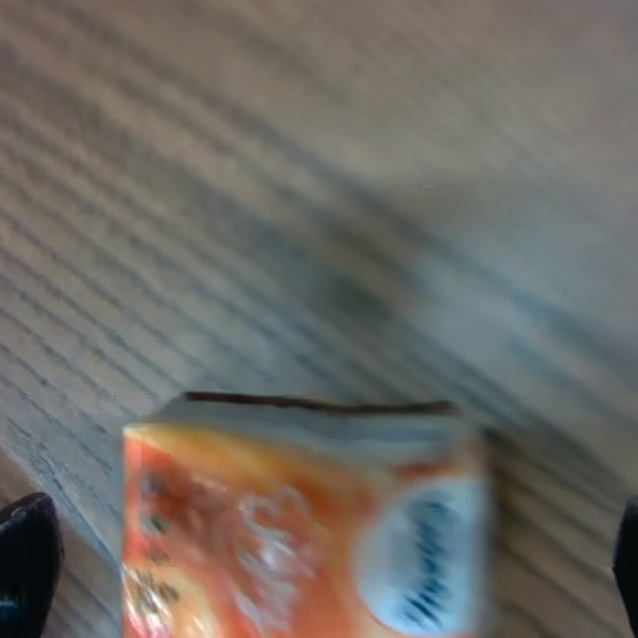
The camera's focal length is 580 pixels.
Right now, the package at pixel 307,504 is 0.015 metres from the gripper tips.
